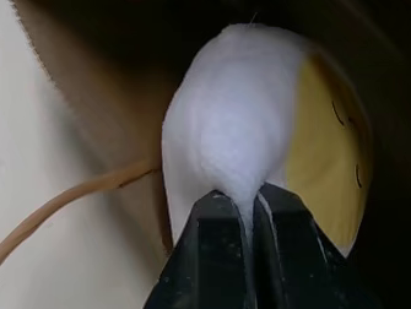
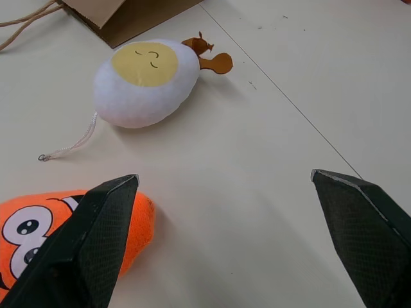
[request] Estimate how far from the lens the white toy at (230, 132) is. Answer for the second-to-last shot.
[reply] 3.8 inches or so.
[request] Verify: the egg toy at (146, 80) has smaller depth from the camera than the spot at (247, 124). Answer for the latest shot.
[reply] yes
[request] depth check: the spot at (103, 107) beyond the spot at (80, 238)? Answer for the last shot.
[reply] yes
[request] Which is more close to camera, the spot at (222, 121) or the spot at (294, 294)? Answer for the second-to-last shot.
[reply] Should be the spot at (294, 294).
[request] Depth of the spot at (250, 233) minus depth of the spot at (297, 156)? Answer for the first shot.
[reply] My estimate is -1.3 inches.
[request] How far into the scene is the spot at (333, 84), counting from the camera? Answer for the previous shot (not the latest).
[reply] Looks like 5.5 inches.
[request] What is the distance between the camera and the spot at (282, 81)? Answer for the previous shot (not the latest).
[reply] It's about 4.7 inches away.
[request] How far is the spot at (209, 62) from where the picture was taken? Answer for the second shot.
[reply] Roughly 9.5 inches from the viewpoint.
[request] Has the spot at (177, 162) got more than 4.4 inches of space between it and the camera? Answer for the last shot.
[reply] yes
